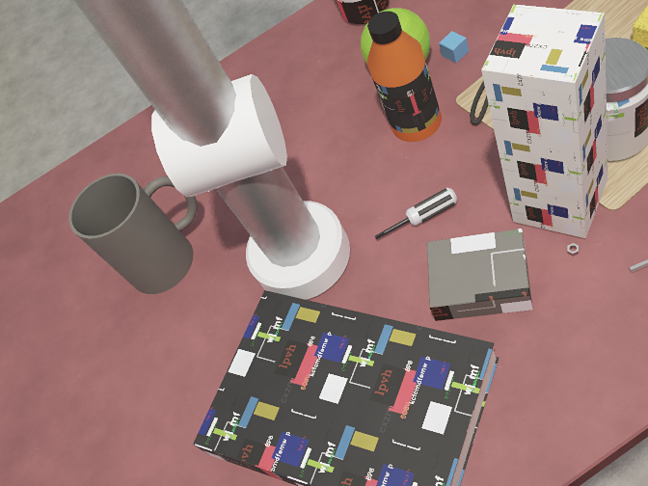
If I drew a straight line from the book at pixel (348, 398) to the mug at pixel (142, 234), how long would it be?
=> roughly 261 millimeters
how far away is pixel (616, 46) from the camera in this shot
=> roughly 652 millimeters
So how far is pixel (593, 62) from pixel (309, 318)?
=> roughly 326 millimeters
